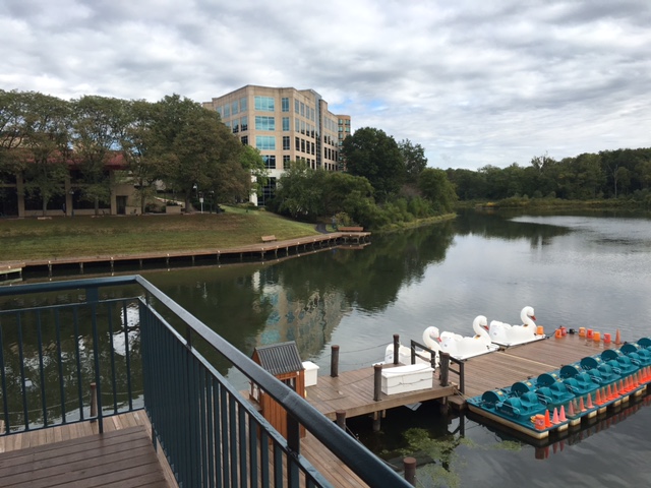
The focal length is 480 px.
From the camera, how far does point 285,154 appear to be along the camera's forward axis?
2494 inches

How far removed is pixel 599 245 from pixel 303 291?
2773cm

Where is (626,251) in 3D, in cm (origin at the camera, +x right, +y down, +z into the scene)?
(2248, 57, 3575)

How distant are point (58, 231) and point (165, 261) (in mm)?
8286

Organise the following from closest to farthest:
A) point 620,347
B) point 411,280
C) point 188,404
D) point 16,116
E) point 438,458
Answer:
point 188,404 → point 438,458 → point 620,347 → point 411,280 → point 16,116

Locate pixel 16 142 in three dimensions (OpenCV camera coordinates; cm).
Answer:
(-2278, -747, 3528)

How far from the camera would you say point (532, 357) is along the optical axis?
13.9 m

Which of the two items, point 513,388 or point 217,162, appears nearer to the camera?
point 513,388

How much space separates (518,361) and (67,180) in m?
36.8

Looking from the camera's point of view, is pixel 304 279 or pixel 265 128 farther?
pixel 265 128

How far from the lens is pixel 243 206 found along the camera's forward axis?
5706 centimetres

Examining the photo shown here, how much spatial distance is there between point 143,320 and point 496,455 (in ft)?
28.2

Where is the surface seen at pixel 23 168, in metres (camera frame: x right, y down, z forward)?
(-20.74, -5.21, 32.88)

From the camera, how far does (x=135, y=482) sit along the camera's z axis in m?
2.95

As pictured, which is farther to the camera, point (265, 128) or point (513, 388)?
point (265, 128)

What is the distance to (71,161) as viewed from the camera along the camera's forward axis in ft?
125

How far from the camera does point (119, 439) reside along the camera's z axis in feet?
11.6

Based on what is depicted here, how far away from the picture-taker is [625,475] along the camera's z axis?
29.4 feet

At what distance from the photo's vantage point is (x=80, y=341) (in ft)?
54.7

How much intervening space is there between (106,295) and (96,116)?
18.1m

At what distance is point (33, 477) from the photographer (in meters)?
3.01

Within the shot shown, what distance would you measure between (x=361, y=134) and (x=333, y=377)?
6525 cm

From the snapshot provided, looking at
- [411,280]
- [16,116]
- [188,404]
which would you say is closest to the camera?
[188,404]
